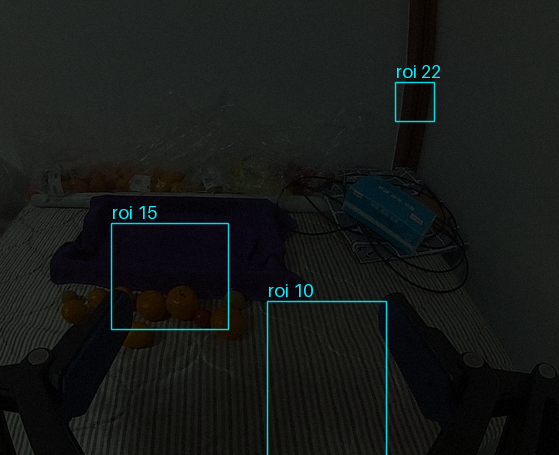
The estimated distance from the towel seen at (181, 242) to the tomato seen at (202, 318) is 177 millimetres.
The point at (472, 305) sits 417 millimetres from the camera.
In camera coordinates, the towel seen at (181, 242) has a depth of 498 millimetres.
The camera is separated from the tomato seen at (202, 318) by 361 millimetres.
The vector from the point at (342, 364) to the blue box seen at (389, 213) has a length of 266 millimetres.
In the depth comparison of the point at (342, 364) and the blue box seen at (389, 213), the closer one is the point at (342, 364).
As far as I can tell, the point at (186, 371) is 311 millimetres from the camera.
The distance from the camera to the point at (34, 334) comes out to 297 millimetres.
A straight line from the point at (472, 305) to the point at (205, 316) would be 413 millimetres long.
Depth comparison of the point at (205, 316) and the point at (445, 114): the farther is the point at (445, 114).
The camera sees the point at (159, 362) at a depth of 315 millimetres.
